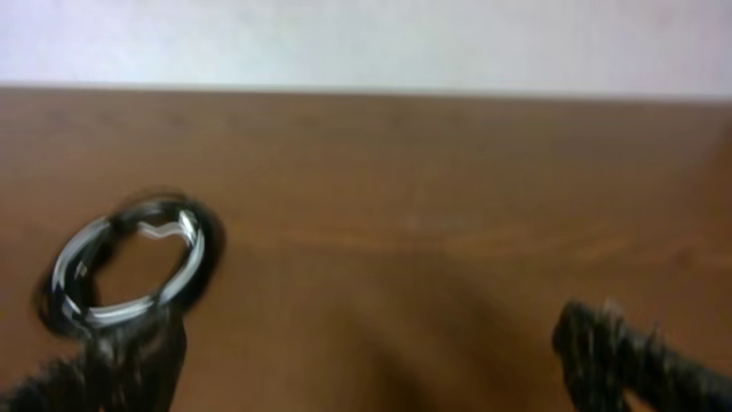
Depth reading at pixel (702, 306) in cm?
30.4 cm
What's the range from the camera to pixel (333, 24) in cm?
55.4 cm
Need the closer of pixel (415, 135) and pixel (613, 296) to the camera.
Pixel (613, 296)
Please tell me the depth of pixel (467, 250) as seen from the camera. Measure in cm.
35.3 cm
